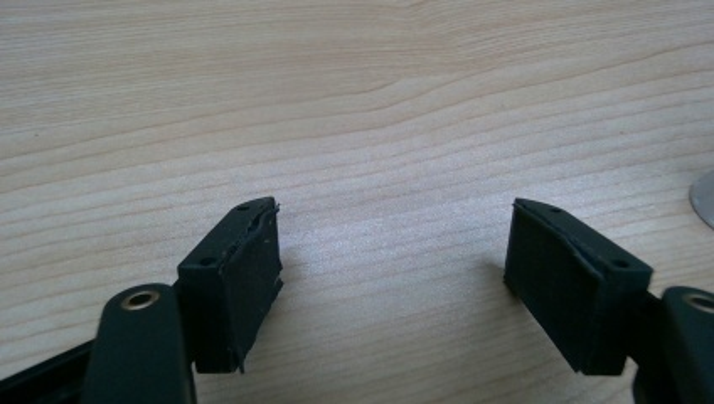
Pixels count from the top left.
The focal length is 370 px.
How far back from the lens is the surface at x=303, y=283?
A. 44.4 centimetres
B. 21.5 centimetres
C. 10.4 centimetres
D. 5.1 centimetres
C
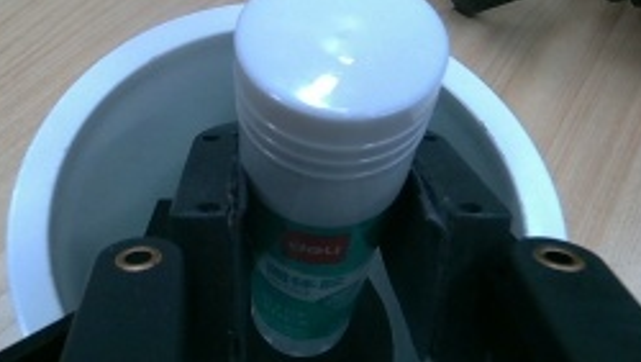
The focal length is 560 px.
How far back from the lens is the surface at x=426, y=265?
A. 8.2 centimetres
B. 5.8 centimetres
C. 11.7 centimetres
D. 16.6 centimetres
A
